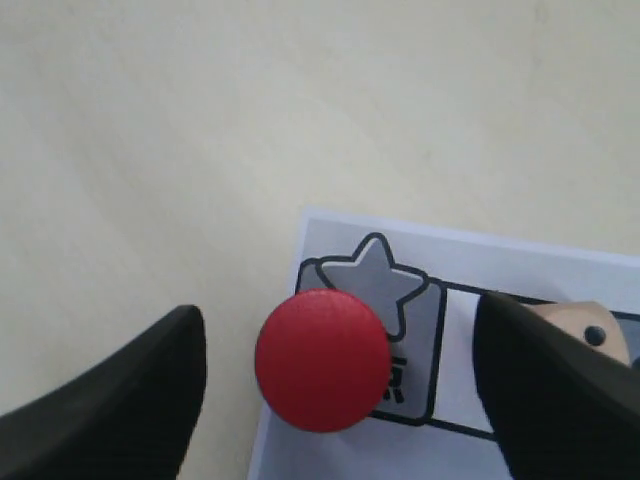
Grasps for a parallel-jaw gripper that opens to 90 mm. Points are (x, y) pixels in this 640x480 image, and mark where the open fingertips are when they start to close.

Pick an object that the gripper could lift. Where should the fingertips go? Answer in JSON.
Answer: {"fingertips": [[296, 268], [371, 448]]}

